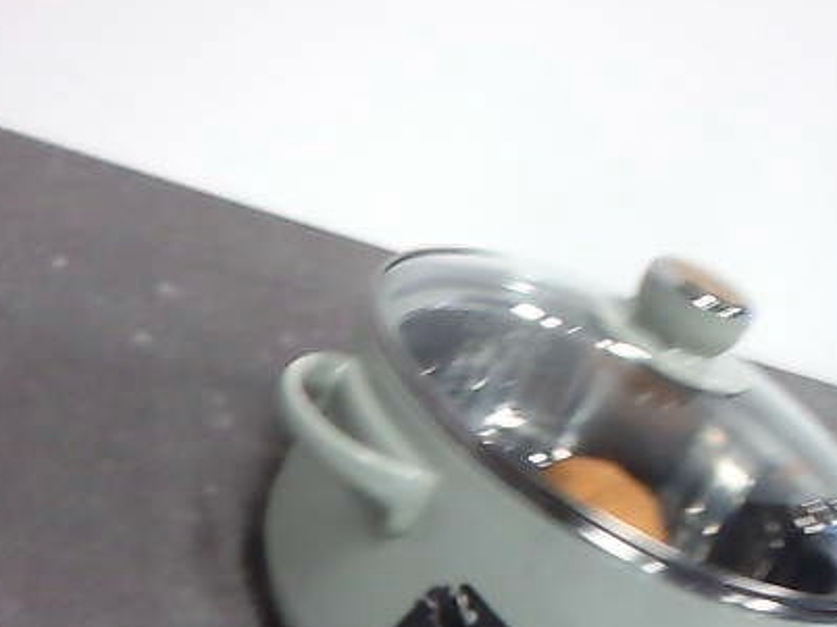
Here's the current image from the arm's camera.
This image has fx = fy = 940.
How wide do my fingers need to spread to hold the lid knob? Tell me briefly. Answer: About 1.7in across.
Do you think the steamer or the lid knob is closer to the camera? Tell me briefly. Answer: The steamer is closer.
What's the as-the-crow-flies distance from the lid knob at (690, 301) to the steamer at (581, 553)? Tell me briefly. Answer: Estimated: 4.6in.
